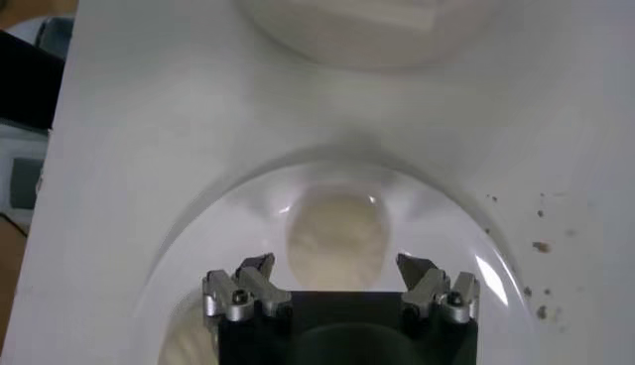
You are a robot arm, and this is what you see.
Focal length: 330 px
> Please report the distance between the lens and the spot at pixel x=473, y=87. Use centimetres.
About 31.0 centimetres.
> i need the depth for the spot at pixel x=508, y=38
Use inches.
About 12.6 inches.
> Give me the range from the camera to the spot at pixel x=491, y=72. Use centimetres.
About 31.3 centimetres.
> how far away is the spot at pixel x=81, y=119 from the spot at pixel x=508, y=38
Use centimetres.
About 41.2 centimetres.
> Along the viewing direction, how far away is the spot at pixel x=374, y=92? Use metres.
About 0.305 metres.
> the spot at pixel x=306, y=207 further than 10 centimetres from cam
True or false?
True.
